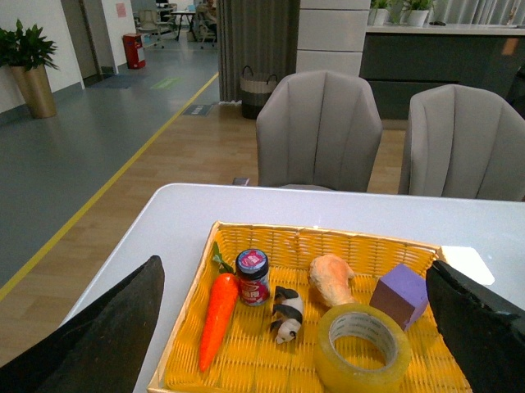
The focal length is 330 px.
Query: If this photo were printed and then turned round through a half circle, which side would the tape be on, left or right?
Result: left
Query: If the gripper moved left, as seen from its wrist camera, would that carry it toward the tape?
Result: no
